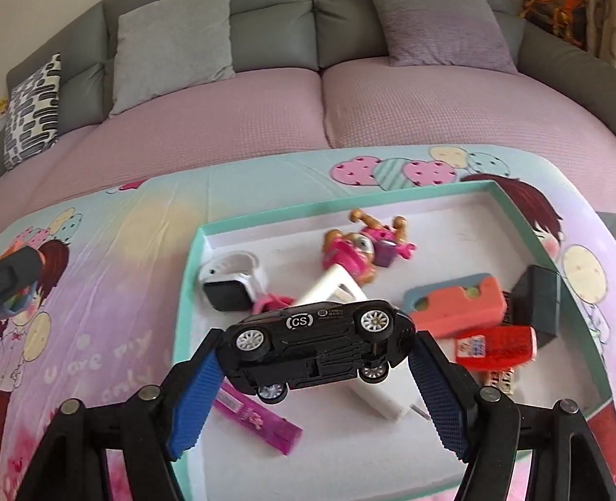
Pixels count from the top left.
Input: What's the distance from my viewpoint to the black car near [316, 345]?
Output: Maybe 9.9 cm.
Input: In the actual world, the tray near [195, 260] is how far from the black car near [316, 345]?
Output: Looks like 17.6 cm.
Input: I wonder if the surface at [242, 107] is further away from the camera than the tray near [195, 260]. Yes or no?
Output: yes
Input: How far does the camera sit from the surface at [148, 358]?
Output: About 21.2 cm.
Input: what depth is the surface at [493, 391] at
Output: Looks like 6.8 cm.
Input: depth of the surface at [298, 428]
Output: It's roughly 15.9 cm from the lens.
